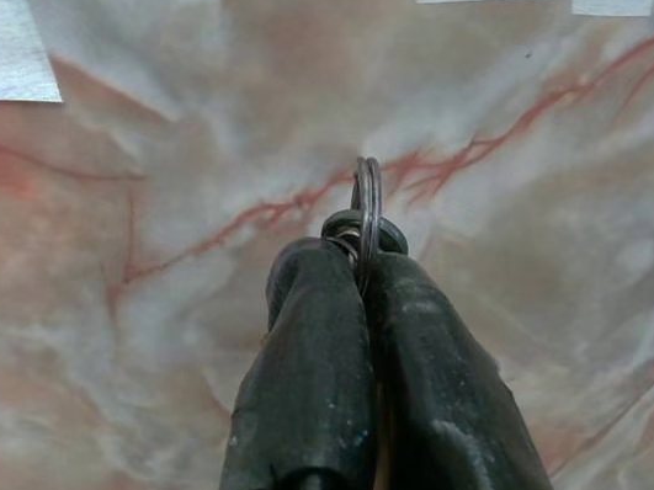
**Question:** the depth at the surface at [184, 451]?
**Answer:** 0.245 m

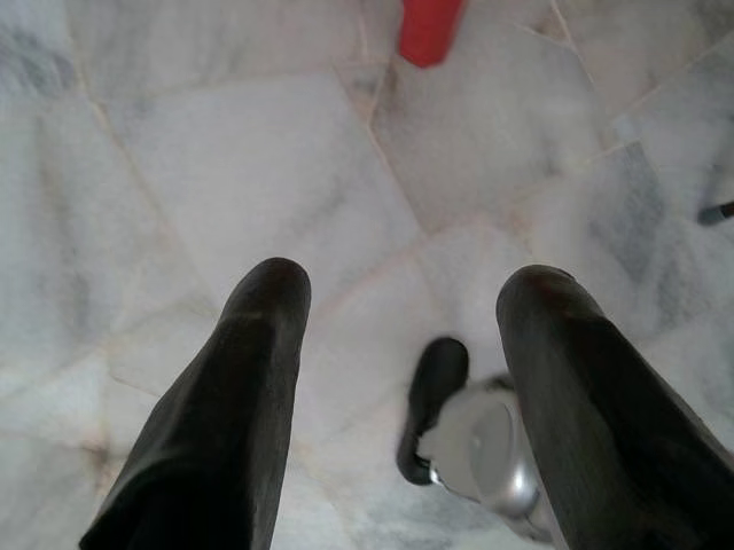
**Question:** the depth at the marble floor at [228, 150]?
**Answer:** 0.617 m

